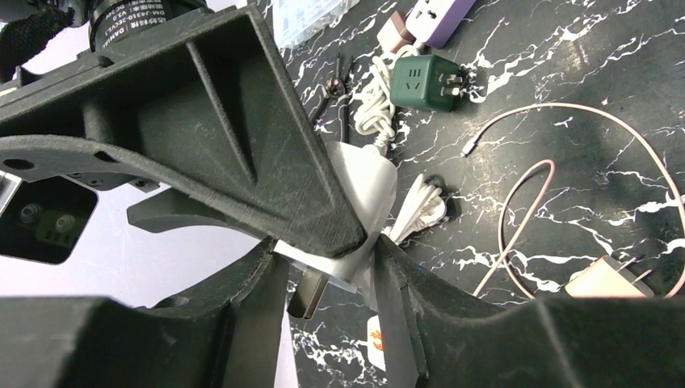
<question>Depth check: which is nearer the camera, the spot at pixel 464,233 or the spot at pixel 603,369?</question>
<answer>spot at pixel 603,369</answer>
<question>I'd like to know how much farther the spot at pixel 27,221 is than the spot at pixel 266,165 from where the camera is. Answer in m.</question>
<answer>0.052</answer>
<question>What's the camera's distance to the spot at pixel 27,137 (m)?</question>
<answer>0.105</answer>
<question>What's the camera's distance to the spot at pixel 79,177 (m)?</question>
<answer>0.148</answer>
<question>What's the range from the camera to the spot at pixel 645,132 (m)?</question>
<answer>0.286</answer>
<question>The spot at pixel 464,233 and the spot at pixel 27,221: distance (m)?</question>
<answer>0.392</answer>
